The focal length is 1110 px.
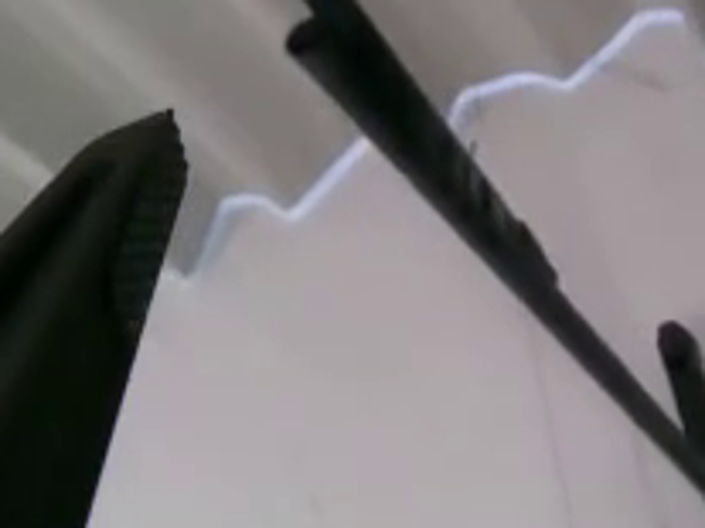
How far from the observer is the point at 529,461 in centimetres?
118.4

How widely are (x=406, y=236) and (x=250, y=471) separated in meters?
0.345

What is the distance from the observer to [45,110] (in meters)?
1.379

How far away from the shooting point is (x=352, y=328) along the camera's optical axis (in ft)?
4.592

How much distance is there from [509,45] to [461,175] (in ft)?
2.769

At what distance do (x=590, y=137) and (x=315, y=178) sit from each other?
396 mm

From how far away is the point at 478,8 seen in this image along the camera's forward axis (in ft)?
4.458

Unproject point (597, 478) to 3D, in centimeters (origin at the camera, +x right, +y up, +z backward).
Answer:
(25.6, -22.2, -113.5)

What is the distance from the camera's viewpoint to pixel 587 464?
1147mm

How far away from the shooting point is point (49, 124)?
1393 millimetres

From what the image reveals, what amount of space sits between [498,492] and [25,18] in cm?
75.1

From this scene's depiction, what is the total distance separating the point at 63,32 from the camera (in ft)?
4.322

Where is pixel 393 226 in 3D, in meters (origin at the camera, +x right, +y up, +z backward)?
(0.058, 0.049, -1.450)

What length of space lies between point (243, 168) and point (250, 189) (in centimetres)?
4.5

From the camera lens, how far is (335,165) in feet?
5.026

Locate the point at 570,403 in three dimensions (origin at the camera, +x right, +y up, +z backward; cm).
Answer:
(24.0, -15.2, -119.2)

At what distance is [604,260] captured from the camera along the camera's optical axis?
1262mm
